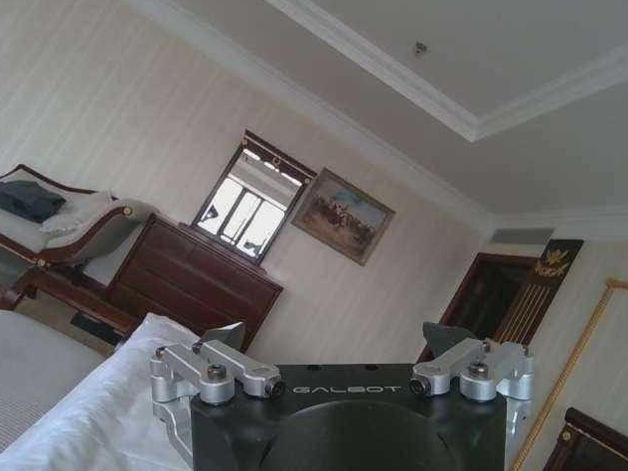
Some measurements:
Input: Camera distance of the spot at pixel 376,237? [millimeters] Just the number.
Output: 3715
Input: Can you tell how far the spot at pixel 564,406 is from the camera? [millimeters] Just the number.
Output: 2186
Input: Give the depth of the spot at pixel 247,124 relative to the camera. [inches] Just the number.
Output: 138.5
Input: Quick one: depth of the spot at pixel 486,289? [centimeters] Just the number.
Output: 372.6
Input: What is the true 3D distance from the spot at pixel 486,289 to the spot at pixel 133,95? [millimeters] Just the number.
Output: 3638
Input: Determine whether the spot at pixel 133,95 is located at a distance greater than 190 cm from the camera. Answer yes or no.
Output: Yes
